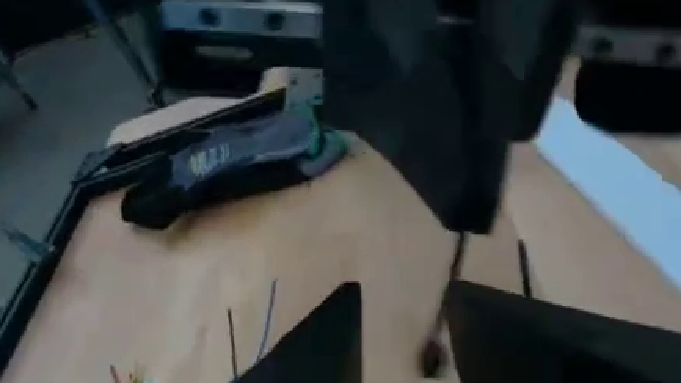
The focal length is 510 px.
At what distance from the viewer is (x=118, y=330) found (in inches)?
17.87

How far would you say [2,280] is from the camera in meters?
2.173

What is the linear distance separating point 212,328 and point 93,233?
0.258 metres

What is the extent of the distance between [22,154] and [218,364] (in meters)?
3.281

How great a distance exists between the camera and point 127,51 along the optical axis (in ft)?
9.008

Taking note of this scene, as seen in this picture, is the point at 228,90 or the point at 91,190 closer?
the point at 228,90

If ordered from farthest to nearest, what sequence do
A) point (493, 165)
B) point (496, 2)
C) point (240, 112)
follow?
point (240, 112) > point (496, 2) > point (493, 165)

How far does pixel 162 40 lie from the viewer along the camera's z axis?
17.0 centimetres

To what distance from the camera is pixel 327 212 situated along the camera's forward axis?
1.548 feet

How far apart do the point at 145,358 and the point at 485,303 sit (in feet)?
1.299

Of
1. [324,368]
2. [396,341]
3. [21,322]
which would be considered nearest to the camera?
[324,368]

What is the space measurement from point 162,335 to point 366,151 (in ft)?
0.840

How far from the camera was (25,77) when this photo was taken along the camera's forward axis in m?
4.238

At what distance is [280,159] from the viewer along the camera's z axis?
1.706 feet

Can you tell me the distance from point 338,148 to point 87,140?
279.6cm

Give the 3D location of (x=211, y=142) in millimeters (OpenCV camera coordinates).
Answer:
(-140, -53, 564)

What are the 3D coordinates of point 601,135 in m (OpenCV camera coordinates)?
(0.214, -0.046, 0.407)

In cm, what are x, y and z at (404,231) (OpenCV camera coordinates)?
(5.3, 3.3, 41.8)

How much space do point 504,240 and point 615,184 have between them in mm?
92

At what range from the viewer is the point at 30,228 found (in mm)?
2416

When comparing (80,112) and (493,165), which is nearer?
(493,165)

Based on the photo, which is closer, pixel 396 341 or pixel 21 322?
pixel 396 341

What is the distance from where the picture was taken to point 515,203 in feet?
1.303
